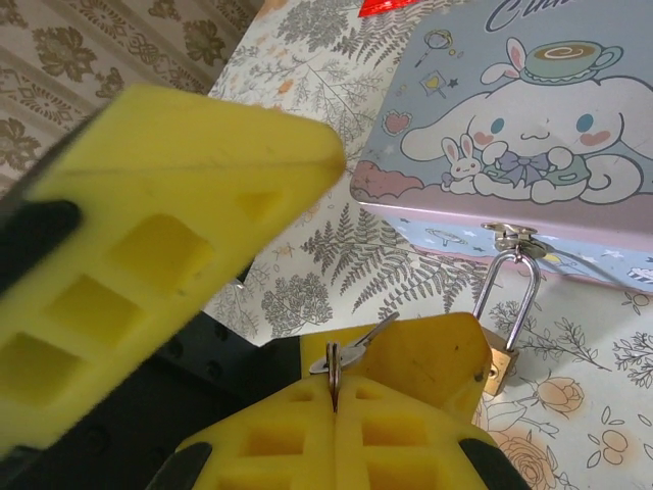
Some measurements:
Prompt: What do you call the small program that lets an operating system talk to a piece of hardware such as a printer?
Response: A device driver

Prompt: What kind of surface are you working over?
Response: It's a surface with a pale covering, printed with grey ferns and orange flowers.

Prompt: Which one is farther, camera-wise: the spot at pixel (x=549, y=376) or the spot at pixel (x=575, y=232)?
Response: spot at pixel (x=549, y=376)

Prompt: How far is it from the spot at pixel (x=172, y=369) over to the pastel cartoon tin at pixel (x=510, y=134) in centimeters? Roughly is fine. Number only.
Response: 16

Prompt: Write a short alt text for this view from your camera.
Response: Yellow gripper fingers hold a small metal key near a padlocked pastel box with a cartoon character on its lid.

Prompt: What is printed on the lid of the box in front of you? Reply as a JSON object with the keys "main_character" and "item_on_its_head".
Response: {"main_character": "white long-eared cartoon animal", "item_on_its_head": "green teacup"}

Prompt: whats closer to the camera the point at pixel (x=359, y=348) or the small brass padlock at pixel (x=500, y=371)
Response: point at pixel (x=359, y=348)

